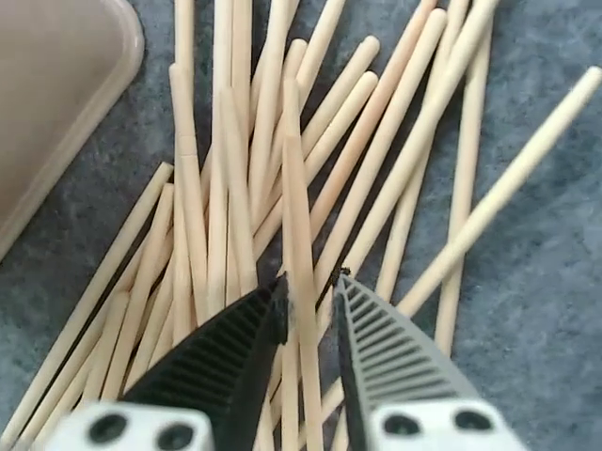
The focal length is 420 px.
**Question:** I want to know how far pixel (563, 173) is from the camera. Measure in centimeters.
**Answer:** Roughly 12.8 cm

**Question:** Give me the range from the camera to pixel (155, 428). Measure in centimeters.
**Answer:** Roughly 7.3 cm

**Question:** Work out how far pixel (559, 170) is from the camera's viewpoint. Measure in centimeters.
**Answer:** Roughly 12.8 cm

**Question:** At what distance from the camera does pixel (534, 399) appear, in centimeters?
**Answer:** Roughly 14.1 cm

